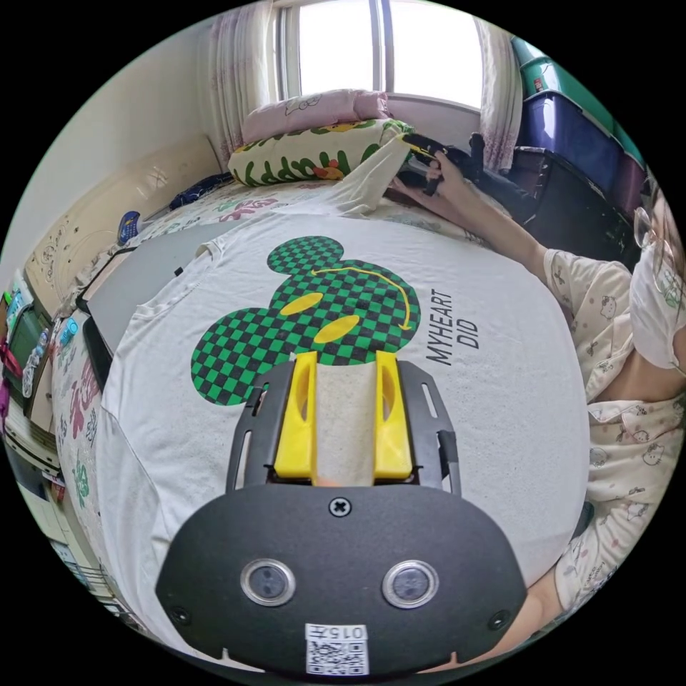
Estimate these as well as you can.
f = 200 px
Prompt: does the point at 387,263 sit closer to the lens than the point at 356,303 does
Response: Nope.

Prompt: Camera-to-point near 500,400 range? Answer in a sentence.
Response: The depth is 0.296 m.

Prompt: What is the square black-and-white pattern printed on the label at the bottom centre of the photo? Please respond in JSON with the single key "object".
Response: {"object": "QR code"}

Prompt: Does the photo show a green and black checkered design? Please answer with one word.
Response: Yes

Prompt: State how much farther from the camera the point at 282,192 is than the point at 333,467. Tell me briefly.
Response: 0.918 m farther.

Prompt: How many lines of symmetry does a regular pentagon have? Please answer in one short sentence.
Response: A regular pentagon has five lines of symmetry.

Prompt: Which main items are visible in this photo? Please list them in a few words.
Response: White T-shirt, gripper, window, curtains, bedding, storage bins, person

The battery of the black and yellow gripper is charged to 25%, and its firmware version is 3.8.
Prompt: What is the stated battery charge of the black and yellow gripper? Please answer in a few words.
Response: 25% charged

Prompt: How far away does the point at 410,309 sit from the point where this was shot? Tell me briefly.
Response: Looks like 0.415 m.

